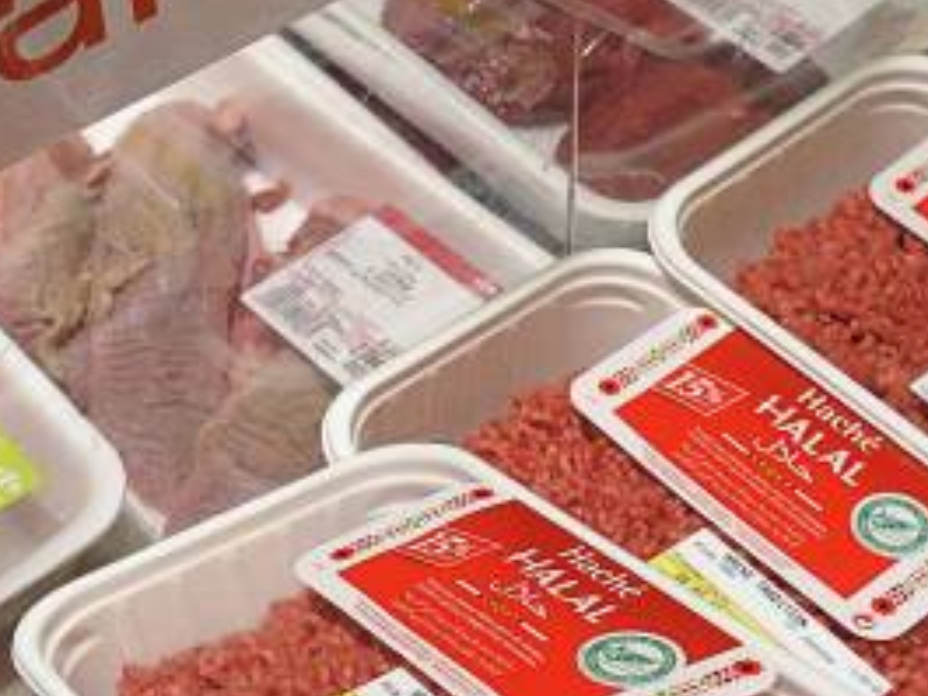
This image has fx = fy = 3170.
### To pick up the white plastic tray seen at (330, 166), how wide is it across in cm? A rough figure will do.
15

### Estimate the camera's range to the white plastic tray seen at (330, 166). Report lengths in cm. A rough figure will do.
101

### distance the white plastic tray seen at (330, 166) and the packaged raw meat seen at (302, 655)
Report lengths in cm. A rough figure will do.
27

